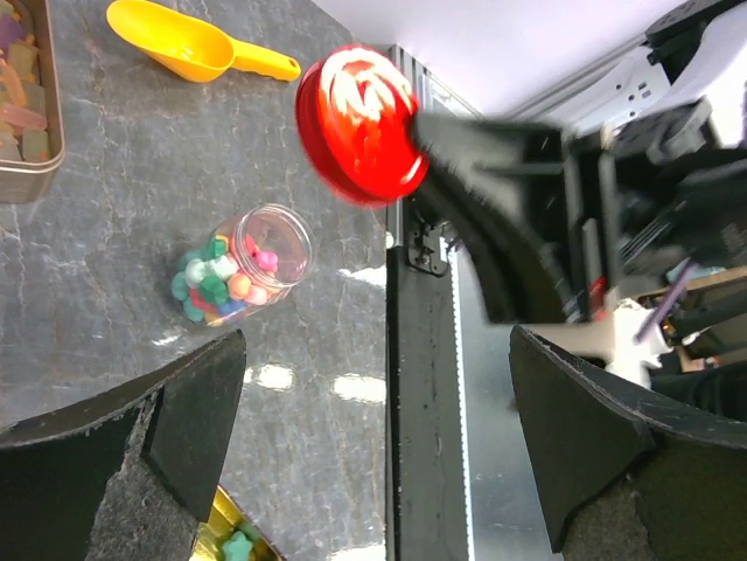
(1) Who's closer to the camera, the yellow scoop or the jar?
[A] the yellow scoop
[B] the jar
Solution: B
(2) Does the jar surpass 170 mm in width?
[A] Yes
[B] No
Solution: B
